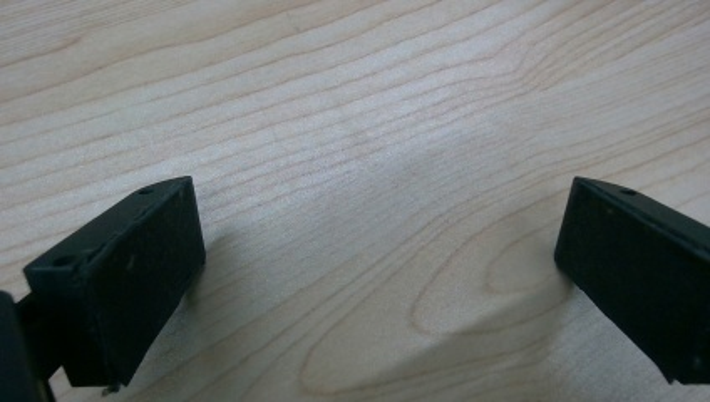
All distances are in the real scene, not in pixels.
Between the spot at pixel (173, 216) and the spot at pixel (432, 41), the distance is 9.9 cm.
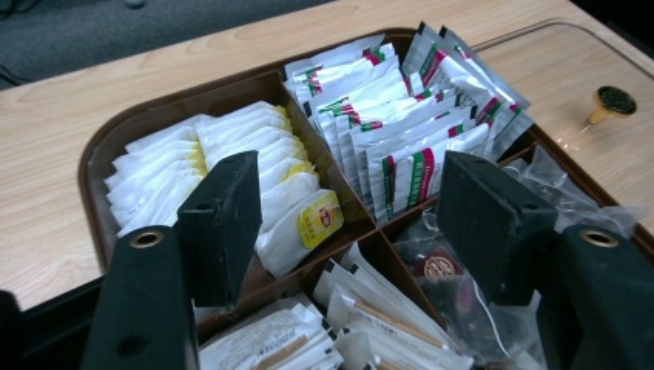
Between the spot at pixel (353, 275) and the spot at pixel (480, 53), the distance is 29.1 cm.
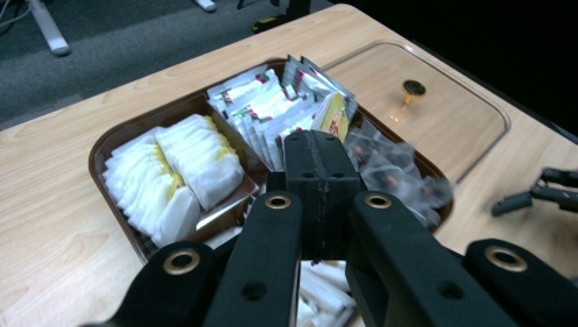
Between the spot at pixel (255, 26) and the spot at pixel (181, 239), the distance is 164.6 cm.
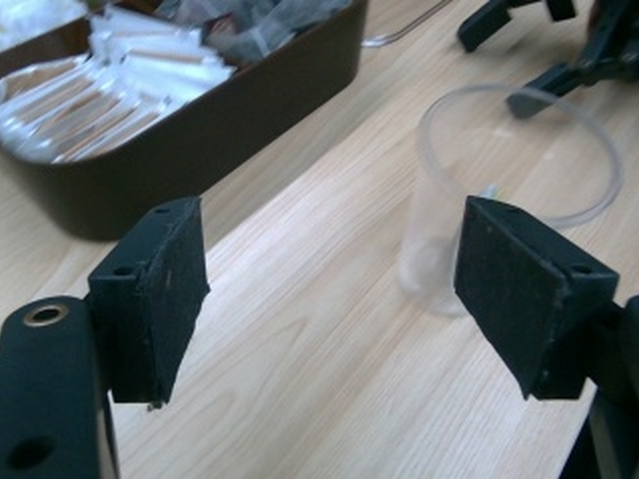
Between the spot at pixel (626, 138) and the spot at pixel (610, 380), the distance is 29.5 cm.
